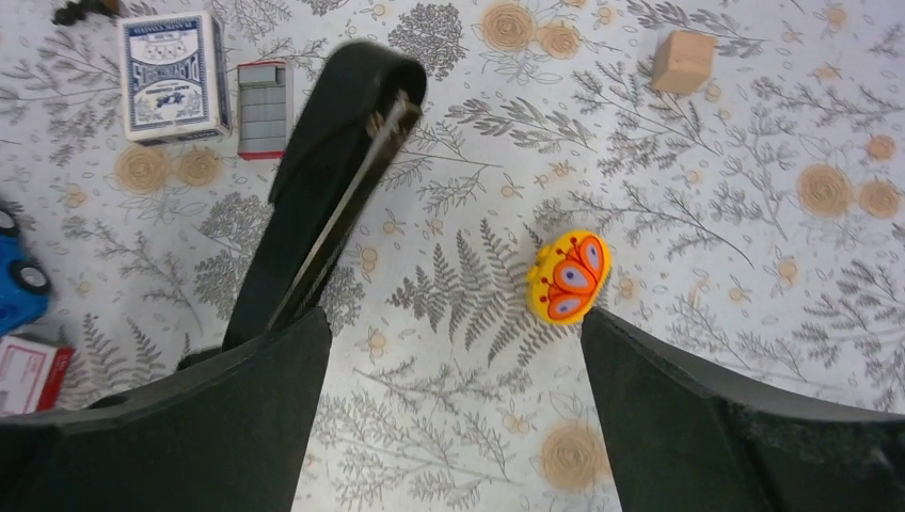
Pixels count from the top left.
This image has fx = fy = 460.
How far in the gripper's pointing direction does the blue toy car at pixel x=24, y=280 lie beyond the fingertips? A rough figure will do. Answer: 103 mm
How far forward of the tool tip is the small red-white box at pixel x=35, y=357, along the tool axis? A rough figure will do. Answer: 62 mm
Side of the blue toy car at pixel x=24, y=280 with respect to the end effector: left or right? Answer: left
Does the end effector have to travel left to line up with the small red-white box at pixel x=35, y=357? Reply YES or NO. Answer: YES
